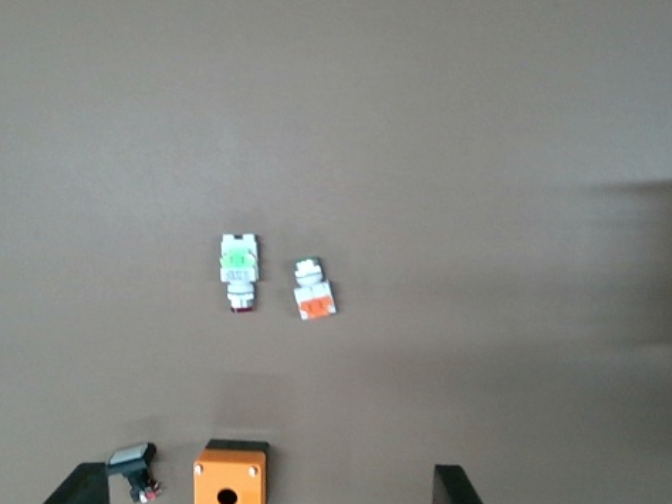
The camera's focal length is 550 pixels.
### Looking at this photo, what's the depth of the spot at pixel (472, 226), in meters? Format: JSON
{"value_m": 0.598}

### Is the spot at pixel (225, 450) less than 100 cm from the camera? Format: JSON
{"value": true}

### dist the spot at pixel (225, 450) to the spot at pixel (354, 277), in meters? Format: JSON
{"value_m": 0.239}

